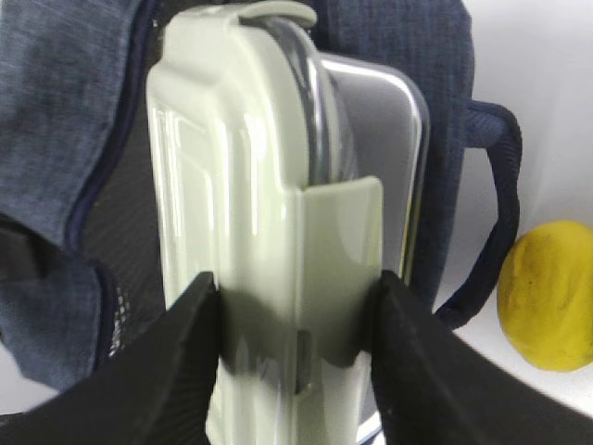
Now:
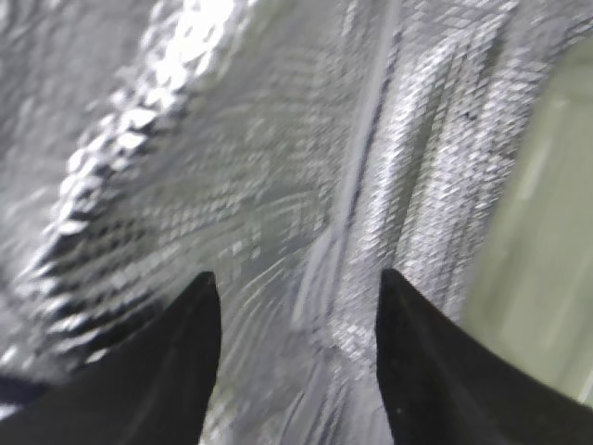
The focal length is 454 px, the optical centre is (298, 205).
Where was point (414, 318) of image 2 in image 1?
on the gripper
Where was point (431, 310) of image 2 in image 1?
on the gripper
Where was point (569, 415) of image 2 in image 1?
on the gripper
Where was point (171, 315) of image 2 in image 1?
on the gripper
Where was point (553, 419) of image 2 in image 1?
on the gripper
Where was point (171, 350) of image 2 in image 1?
on the gripper
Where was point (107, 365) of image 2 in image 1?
on the gripper
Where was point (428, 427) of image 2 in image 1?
on the gripper
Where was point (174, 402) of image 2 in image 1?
on the gripper
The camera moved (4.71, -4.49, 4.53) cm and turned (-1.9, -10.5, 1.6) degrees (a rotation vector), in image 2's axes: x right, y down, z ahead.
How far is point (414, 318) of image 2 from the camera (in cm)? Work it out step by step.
Match in image 1: it moves with the camera, so can't triangulate
Depth by eye: about 9.1 cm
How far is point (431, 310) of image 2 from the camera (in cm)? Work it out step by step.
Match in image 1: it moves with the camera, so can't triangulate
Depth by eye: about 9.6 cm
